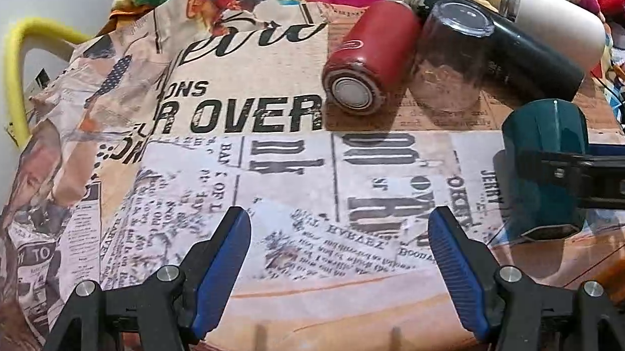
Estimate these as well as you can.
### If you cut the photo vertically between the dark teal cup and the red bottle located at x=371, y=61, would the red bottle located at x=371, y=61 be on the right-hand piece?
no

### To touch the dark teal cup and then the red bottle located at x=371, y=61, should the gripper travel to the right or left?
left

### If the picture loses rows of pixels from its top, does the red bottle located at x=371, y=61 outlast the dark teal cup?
no

